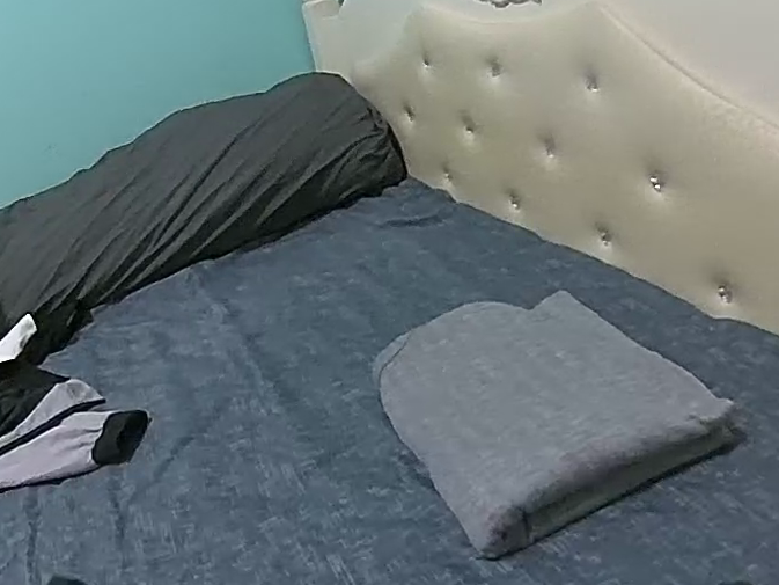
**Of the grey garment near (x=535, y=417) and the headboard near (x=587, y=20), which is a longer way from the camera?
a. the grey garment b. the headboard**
b

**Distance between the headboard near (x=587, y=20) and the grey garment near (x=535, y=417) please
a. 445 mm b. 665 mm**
a

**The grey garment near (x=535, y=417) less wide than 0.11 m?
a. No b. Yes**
a

